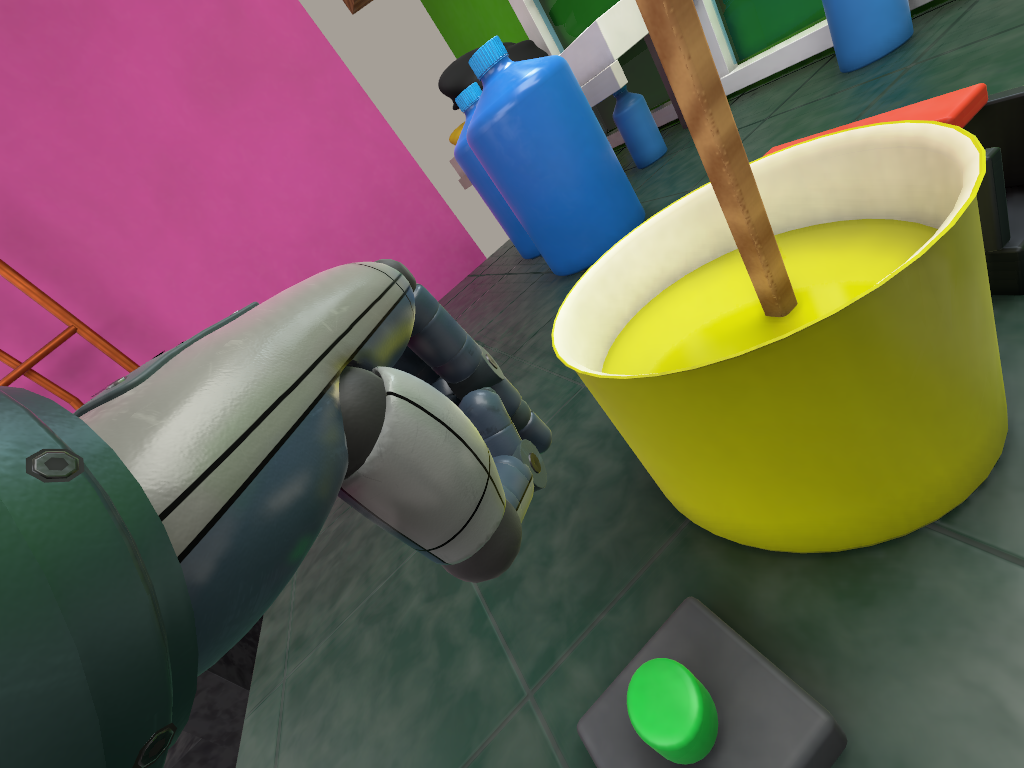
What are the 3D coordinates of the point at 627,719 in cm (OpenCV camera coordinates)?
(7.2, 21.1, 27.1)

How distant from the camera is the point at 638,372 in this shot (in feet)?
1.236

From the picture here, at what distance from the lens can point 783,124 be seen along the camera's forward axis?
3.054ft

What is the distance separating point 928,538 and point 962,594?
0.036 metres

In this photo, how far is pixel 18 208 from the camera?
1.342 m

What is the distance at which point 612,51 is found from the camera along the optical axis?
109.8cm

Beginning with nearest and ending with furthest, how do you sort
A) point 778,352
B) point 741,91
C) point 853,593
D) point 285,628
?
point 778,352 < point 853,593 < point 285,628 < point 741,91

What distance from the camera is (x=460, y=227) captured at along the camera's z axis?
1.877 meters

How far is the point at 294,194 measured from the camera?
1615 mm

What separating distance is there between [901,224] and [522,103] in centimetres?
71.2

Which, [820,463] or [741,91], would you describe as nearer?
[820,463]

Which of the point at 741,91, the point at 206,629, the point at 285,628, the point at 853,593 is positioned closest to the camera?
the point at 206,629

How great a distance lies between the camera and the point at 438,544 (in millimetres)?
93

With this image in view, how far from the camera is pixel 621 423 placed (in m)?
0.323

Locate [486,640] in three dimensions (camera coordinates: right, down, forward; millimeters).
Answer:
(-25, 247, 416)

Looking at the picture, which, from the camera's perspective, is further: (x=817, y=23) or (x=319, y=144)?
(x=319, y=144)

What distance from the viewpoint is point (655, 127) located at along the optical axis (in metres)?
1.307

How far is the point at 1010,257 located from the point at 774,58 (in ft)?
3.702

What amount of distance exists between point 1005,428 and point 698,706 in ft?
0.877

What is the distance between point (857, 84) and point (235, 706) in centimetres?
214.1

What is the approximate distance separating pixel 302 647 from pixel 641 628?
49.0cm

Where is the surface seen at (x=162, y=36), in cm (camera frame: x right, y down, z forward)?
(-112.1, -111.5, 138.5)

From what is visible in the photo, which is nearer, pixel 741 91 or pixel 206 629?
pixel 206 629
